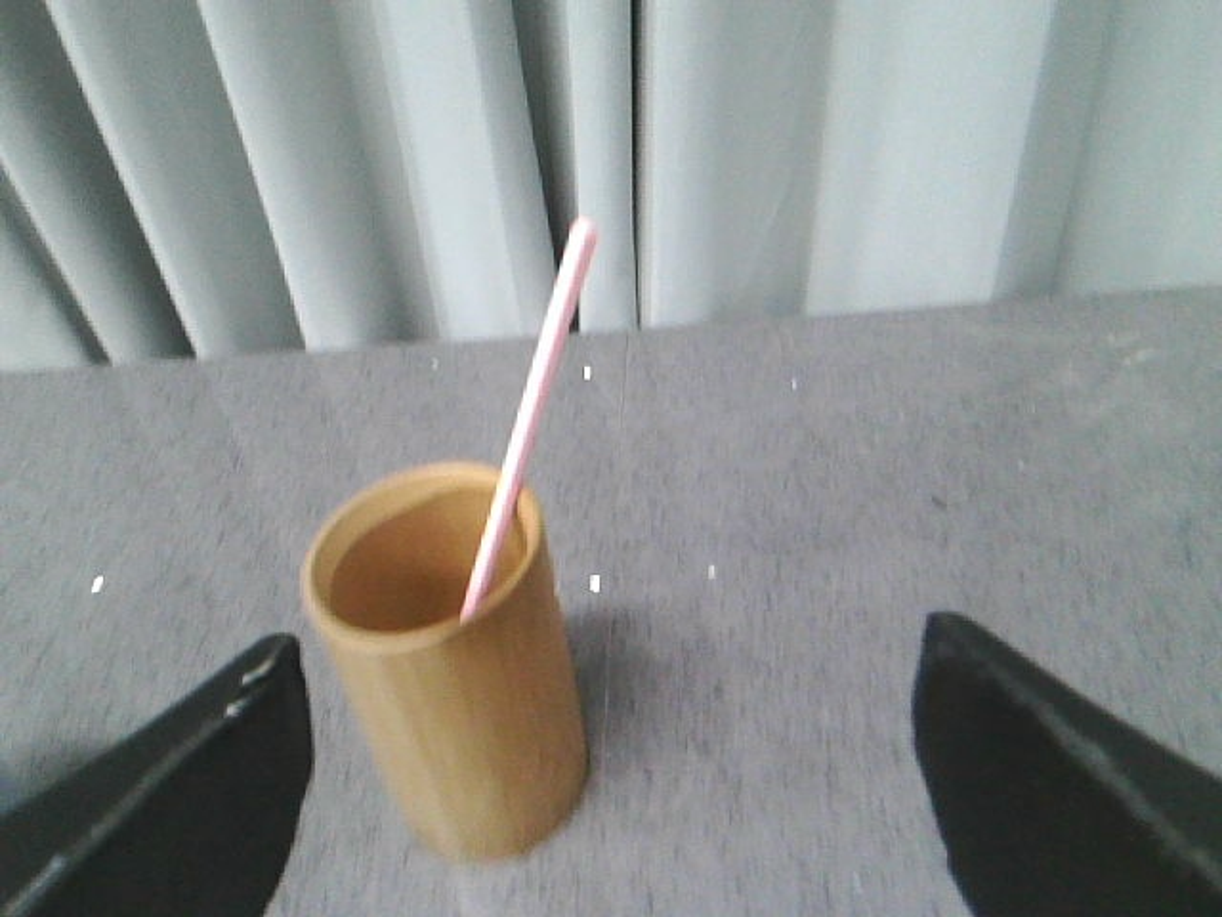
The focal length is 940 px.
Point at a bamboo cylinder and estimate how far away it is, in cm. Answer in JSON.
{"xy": [468, 711], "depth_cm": 30.1}
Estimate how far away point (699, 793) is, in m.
0.373
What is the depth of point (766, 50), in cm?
56.4
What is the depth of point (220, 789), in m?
0.091
